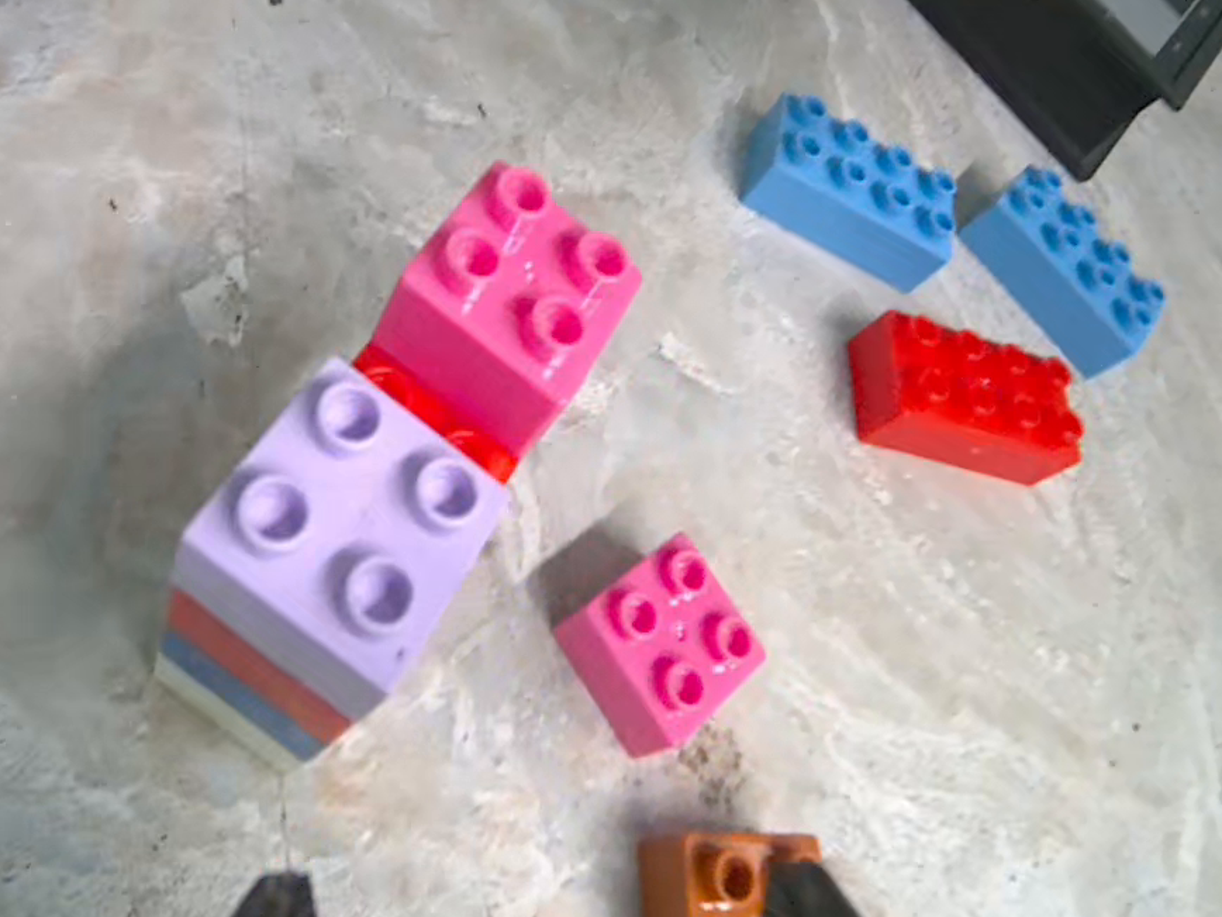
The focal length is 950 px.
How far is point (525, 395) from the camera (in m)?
0.146
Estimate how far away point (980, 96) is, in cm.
36.9
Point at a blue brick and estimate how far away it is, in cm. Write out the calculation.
Position in the image: (828, 182)
Opposite edges: (754, 136), (952, 249)
Apparent span = √((952 - 754)² + (249 - 136)²) = 228 px
True span ≈ 6.9 cm
Depth = focal length × true span / apparent span = 950 × 6.9 / 228 = 28.8 cm
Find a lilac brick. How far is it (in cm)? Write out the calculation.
Position in the image: (331, 545)
Opposite edges: (244, 461), (440, 615)
Apparent span = √((440 - 244)² + (615 - 461)²) = 249 px
True span ≈ 3.1 cm
Depth = focal length × true span / apparent span = 950 × 3.1 / 249 = 11.8 cm
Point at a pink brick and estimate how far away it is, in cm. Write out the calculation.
Position in the image: (518, 288)
Opposite edges: (439, 395), (579, 223)
Apparent span = √((579 - 439)² + (395 - 223)²) = 222 px
True span ≈ 3.5 cm
Depth = focal length × true span / apparent span = 950 × 3.5 / 222 = 15.0 cm
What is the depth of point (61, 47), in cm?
22.6
